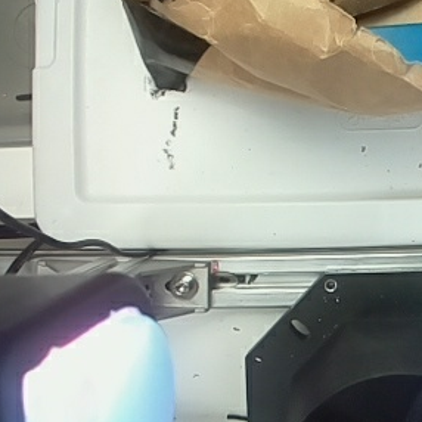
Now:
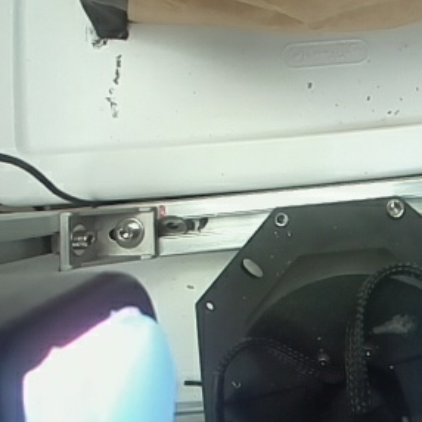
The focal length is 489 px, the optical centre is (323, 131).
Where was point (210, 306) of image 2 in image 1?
[258, 360]
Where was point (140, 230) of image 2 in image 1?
[195, 284]
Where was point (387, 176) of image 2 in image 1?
out of view
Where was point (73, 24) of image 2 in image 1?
[131, 72]
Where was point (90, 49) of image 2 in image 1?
[148, 99]
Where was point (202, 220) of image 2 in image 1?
[253, 276]
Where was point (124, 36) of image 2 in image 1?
[183, 88]
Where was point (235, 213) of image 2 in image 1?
[285, 272]
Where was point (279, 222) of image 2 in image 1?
[328, 287]
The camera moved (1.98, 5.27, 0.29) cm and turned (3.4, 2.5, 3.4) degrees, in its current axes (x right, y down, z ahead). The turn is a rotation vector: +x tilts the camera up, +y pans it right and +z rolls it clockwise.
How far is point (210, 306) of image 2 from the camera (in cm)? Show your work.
Same point in image 1: (258, 360)
Lens distortion: small
Without the rotation = (258, 360) rotated by (-3.4, -2.5, -3.4) degrees = (249, 402)
Disparity in y = 402 − 306 = 96 px
Pixels from centre = 402 − 131 = 271 px
Depth = (focal length × move down − pixels from centre × move ahead) ÷ disparity = (489 × 5.27 − 271 × 0.29) ÷ 96 = (2577.03 − 78.59) ÷ 96 = 2498.44 ÷ 96 = 26.0 cm
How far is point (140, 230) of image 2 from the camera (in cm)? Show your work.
Same point in image 1: (195, 284)
Lens distortion: small
Without the rotation = (195, 284) rotated by (-3.4, -2.5, -3.4) degrees = (179, 327)
Disparity in y = 327 − 230 = 97 px
Pixels from centre = 327 − 131 = 196 px
Depth = (focal length × move down − pixels from centre × move ahead) ÷ disparity = (489 × 5.27 − 196 × 0.29) ÷ 97 = (2577.03 − 56.84) ÷ 97 = 2520.19 ÷ 97 = 26.0 cm
